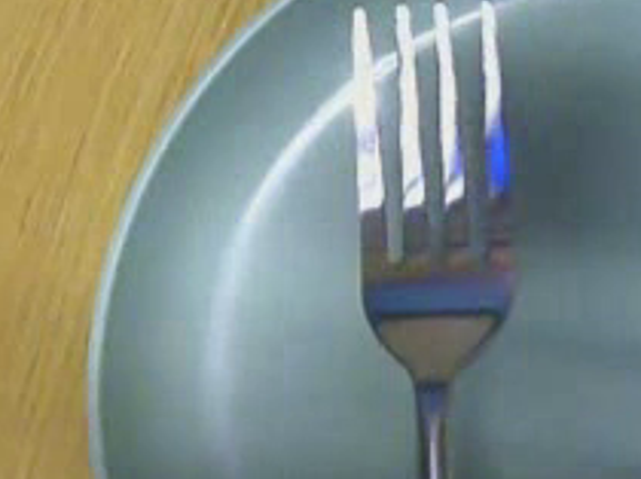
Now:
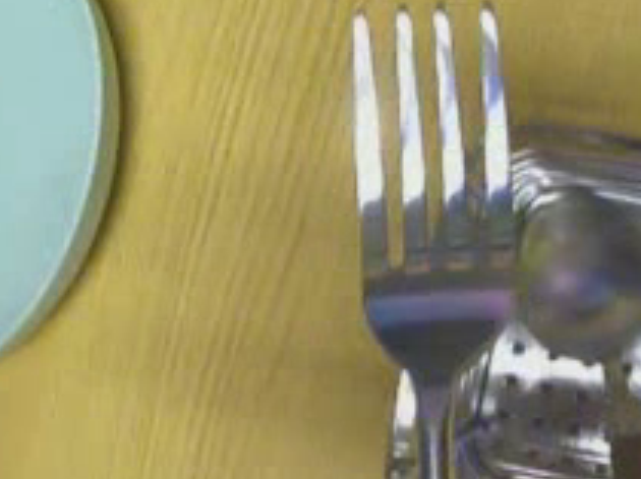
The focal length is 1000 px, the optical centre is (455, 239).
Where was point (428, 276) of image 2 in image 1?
moved
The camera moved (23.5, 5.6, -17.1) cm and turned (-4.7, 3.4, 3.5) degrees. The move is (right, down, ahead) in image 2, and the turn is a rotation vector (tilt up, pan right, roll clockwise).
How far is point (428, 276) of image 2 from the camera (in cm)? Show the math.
In image 1: it moved, so can't triangulate
Depth ≈ 15.4 cm
